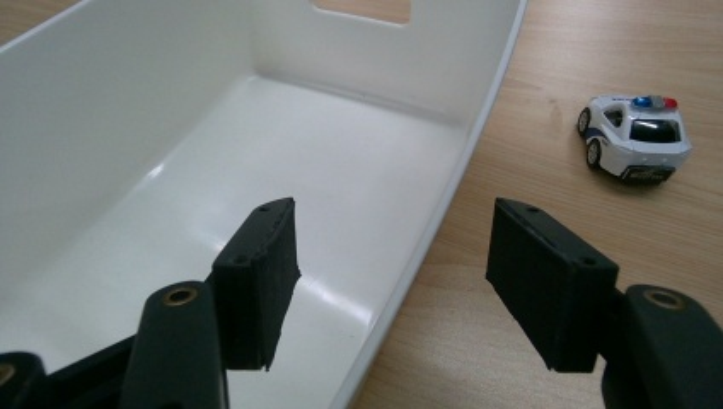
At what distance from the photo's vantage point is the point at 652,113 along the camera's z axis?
0.192 metres

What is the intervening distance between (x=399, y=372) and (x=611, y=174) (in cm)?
16.5

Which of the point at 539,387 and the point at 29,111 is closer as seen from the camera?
the point at 539,387

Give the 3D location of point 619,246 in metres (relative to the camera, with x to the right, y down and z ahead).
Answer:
(0.132, 0.022, 0.188)

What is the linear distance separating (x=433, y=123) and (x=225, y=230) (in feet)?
0.488

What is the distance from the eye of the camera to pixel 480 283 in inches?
7.19

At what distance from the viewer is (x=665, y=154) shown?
0.612ft

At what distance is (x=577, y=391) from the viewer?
0.502 ft

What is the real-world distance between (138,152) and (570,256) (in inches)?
9.81

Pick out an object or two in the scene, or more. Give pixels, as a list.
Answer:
- bin (476, 128)

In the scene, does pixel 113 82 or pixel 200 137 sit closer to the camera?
pixel 113 82

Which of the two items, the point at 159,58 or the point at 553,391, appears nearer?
the point at 553,391

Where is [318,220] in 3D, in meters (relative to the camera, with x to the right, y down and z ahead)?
(-0.024, 0.010, 0.212)

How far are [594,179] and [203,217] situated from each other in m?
0.229

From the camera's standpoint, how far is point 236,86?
0.286m

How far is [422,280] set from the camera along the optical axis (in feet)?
0.610

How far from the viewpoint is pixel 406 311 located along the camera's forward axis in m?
0.178

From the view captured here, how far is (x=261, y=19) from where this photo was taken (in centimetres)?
27.5
